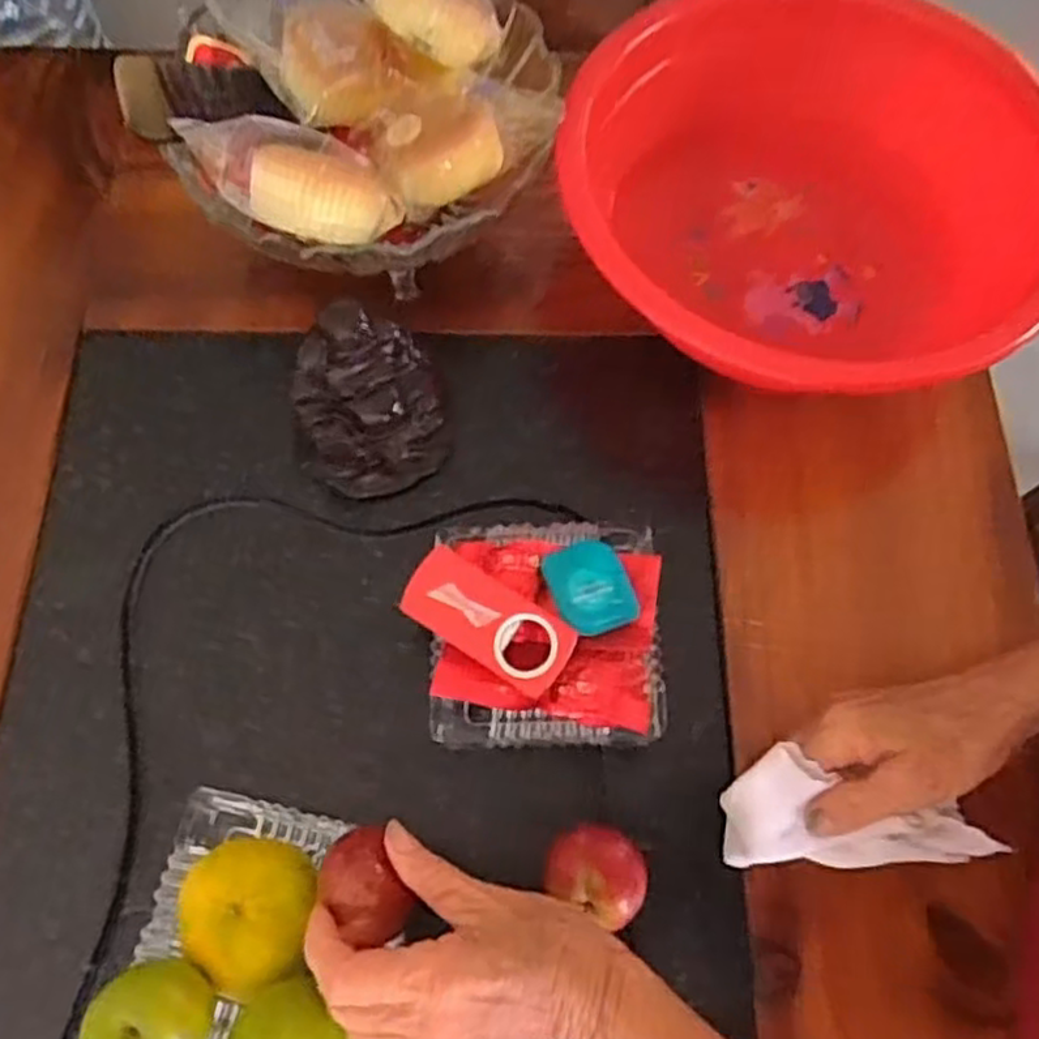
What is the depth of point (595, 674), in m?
0.456
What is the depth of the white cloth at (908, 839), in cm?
42.2
